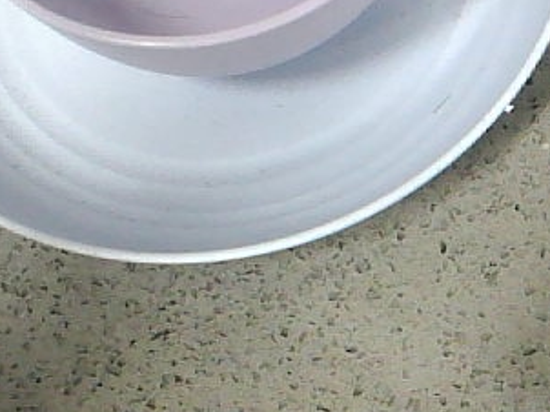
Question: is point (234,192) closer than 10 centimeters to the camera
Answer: nope

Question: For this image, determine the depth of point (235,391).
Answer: 24.8 centimeters

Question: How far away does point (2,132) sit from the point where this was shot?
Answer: 27.5 centimeters

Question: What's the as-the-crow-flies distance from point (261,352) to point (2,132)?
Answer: 10.0 centimeters

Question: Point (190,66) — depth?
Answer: 23.7 centimeters

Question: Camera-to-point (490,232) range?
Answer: 25.1 centimeters

